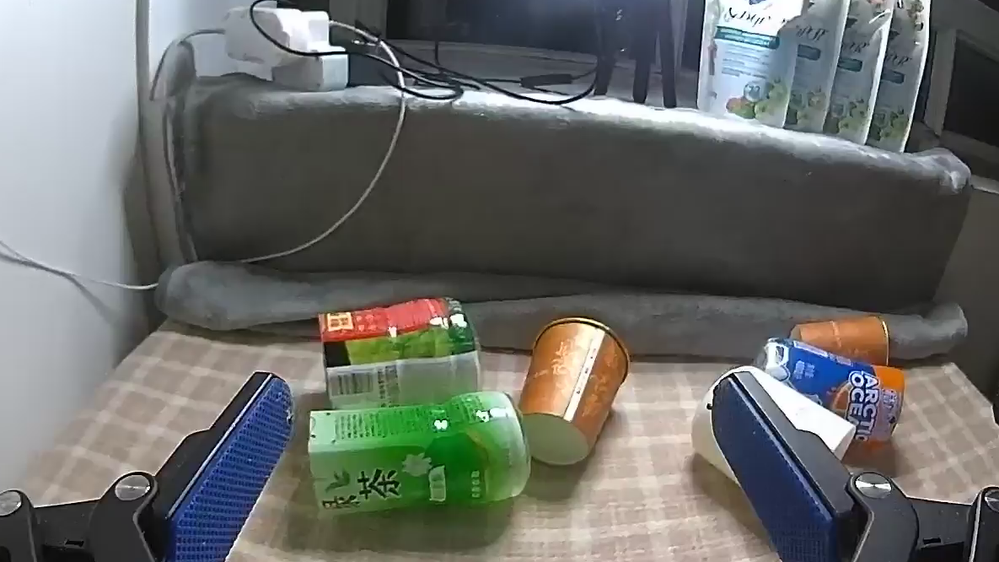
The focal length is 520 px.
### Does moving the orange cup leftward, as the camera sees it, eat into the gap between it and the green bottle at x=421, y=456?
yes

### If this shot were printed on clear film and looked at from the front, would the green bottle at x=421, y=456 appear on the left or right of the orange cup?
left

